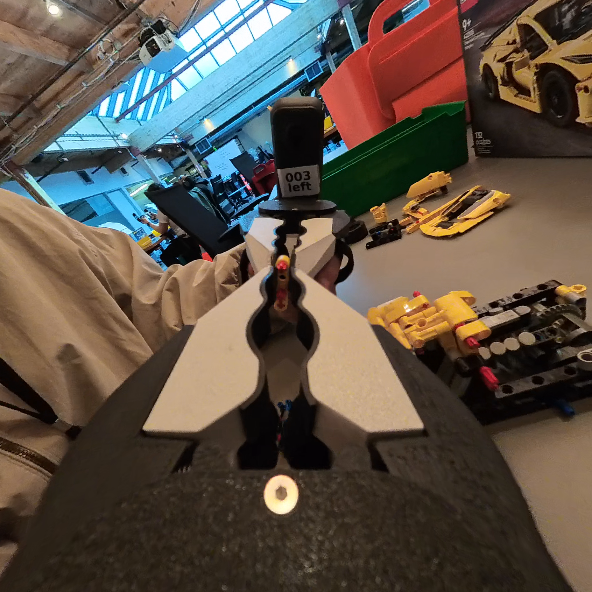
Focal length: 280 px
How far does the camera sit from the surface at (56,91)?

Around 162.3in.

What's the z-distance of the surface at (169,422) from the camera?

Around 2.5in.

The surface at (13,543) and the surface at (359,129): how much farther off is the second one?

Around 22.8in.

I'd like to know which is nearer the camera: the surface at (396,403) or the surface at (563,544).

The surface at (396,403).

depth of the surface at (447,99)

Around 26.7in.

